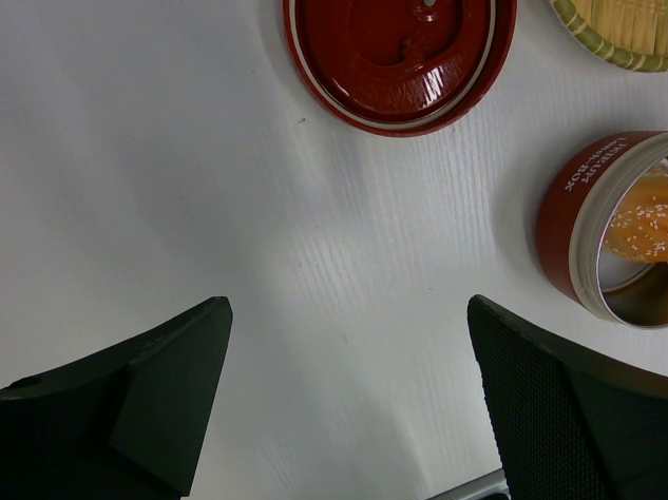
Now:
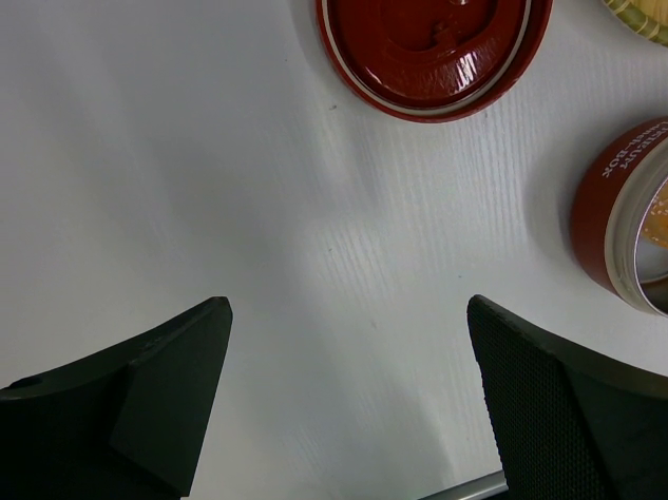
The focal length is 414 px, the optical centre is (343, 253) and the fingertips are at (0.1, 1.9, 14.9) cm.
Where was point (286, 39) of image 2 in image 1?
[253, 51]
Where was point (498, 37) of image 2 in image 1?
[464, 54]
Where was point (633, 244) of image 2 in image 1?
[596, 255]
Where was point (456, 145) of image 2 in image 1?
[425, 158]
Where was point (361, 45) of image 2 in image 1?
[330, 59]
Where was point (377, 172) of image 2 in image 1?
[347, 185]
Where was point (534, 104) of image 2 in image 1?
[499, 120]
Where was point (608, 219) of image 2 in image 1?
[572, 232]
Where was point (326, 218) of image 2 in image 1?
[296, 231]
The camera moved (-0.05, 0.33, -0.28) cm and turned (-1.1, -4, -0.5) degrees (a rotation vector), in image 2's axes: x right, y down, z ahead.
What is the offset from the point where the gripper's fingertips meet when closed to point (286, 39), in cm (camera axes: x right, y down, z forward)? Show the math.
In image 1: (253, 51)
Lens distortion: small
Corrected for the turn = (253, 51) rotated by (1.1, 4, 0.5) degrees = (284, 43)
Shift in y = 43 - 39 = 4 px, too small to triangulate
Depth by eye ≈ 20.8 cm
Right of the camera ≈ -2.9 cm
Down from the camera ≈ -10.9 cm
From the fingertips = (right, down, depth) - fingertips = (-2.9, -10.9, 20.8) - (0.1, 1.9, 14.9) = (-3.0, -12.8, 5.9) cm
Is that point where the fingertips would close? no
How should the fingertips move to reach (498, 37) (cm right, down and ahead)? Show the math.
In image 1: (464, 54)
Lens distortion: small
Corrected for the turn = (464, 54) rotated by (1.1, 4, 0.5) degrees = (499, 40)
Shift in y = 40 - 37 = 3 px, too small to triangulate
Depth by eye ≈ 21.2 cm
Right of the camera ≈ 8.1 cm
Down from the camera ≈ -11.2 cm
From the fingertips = (right, down, depth) - fingertips = (8.1, -11.2, 21.2) - (0.1, 1.9, 14.9) = (8.0, -13.1, 6.3) cm
Is that point where the fingertips would close? no
